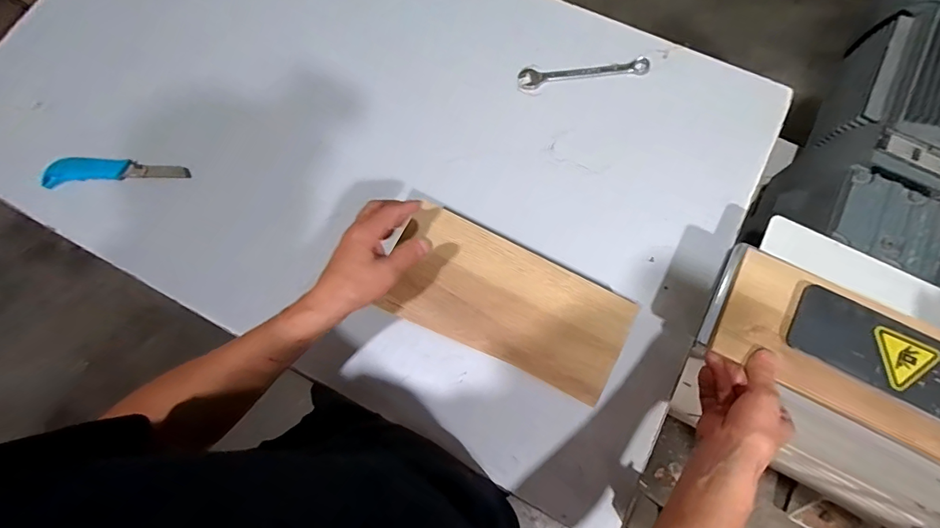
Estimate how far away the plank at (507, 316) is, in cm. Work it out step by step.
Edge pixels: (398, 241), (624, 346)
Real size across the view: about 30.2 cm
Size in the image = sqrt((624 - 398)^2 + (346 - 241)^2) = 249 px
Focal length: about 450 px
Depth = focal length * real size / size in the image = 450 * 30.2 / 249 = 54.6 cm
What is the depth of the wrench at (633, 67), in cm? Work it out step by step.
Edge pixels: (517, 80), (650, 67)
Real size across the view: about 20.4 cm
Size in the image = sqrt((650 - 517)^2 + (80 - 67)^2) = 134 px
Depth = focal length * real size / size in the image = 450 * 20.4 / 134 = 68.5 cm
